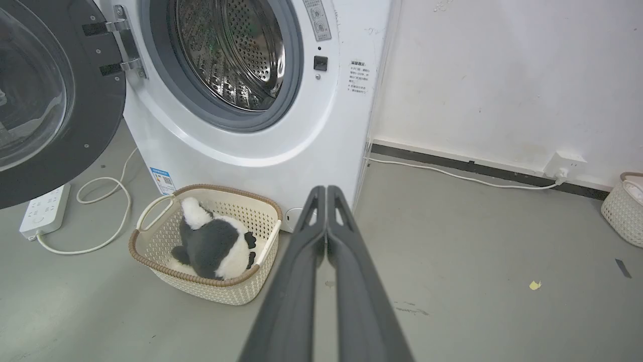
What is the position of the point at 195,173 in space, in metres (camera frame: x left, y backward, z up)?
(0.331, -0.655, 0.012)

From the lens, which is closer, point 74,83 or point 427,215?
point 74,83

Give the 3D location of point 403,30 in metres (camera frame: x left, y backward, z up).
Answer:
(-0.263, -0.765, 0.462)

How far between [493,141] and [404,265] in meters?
0.593

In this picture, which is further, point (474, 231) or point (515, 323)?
point (474, 231)

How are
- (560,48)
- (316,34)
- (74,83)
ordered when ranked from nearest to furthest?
(316,34) < (74,83) < (560,48)

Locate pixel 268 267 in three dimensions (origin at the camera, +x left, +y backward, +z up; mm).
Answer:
(119, -572, -207)

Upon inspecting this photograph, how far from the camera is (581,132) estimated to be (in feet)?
2.560

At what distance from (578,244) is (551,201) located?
19.5 cm

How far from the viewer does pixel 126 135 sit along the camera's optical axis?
110.9 cm

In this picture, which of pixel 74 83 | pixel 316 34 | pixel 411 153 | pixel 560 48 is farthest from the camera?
pixel 411 153

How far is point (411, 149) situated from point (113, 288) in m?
1.031

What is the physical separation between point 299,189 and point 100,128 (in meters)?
0.434

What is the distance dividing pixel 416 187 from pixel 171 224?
78.9 cm

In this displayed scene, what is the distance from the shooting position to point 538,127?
81.4 cm

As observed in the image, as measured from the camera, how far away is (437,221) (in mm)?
786

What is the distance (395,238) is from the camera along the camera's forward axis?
73.3 centimetres

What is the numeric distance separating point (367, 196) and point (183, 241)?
0.573 m

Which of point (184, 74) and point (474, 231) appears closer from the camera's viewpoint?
point (184, 74)

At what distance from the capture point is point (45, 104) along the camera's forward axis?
0.418 m

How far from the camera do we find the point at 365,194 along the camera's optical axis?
86.1 cm

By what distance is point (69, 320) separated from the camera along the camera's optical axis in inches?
20.10

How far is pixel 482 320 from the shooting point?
55.7 cm
